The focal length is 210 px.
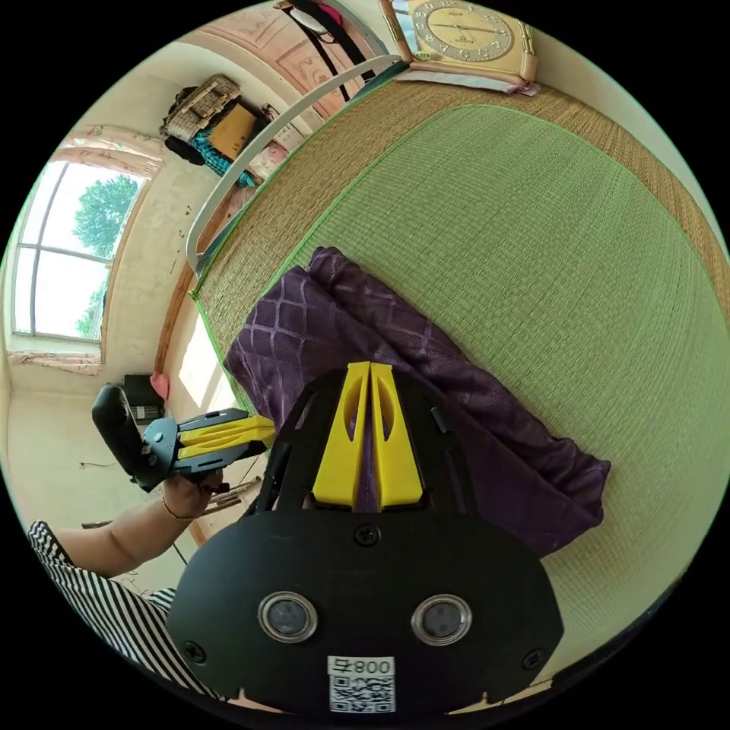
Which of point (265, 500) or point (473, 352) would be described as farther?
point (473, 352)

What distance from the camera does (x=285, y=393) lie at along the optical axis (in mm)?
172

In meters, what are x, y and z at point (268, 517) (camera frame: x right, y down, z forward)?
(-0.027, 0.039, 0.047)

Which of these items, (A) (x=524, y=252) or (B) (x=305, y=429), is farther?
(A) (x=524, y=252)

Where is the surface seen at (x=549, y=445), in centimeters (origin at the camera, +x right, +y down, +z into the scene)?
(12.3, 4.8, 10.7)

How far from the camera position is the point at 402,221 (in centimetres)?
17.5

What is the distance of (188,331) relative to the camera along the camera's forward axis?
4.738 feet

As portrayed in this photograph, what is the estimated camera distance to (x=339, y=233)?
205 millimetres

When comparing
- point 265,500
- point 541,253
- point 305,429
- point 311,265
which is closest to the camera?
point 265,500

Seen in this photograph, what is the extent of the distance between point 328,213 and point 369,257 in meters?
0.097

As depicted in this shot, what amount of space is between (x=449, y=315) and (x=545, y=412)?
0.350ft

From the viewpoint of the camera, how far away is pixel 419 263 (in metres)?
0.169

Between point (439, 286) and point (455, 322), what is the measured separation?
3.4 cm

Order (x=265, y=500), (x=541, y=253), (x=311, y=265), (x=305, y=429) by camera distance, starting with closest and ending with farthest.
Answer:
(x=265, y=500), (x=305, y=429), (x=541, y=253), (x=311, y=265)

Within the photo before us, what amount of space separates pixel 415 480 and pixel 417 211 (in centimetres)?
22.2

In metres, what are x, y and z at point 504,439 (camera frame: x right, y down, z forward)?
(0.092, 0.043, 0.121)

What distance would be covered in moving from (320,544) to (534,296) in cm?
19.4

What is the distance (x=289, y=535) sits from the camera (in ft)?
0.142

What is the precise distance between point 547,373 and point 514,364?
0.028 m

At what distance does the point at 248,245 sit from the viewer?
280mm

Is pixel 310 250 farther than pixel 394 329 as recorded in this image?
Yes

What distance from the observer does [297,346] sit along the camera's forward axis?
0.163 m

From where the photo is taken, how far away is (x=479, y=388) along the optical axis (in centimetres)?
12.7
